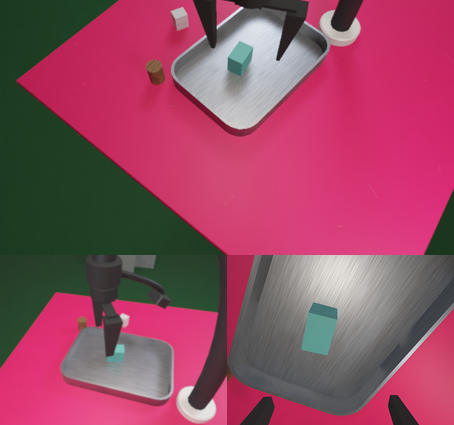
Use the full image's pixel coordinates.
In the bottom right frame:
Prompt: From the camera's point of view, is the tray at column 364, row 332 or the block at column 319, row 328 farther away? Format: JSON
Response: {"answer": "tray"}

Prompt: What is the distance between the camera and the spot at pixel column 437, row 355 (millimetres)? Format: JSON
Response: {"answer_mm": 246}

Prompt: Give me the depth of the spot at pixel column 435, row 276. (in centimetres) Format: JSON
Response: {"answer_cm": 18.7}

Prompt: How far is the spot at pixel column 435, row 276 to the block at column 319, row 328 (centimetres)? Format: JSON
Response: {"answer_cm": 15.5}

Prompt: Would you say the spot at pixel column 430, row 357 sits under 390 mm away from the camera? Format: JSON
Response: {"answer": true}

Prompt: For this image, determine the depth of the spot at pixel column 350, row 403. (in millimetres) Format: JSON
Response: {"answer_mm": 270}

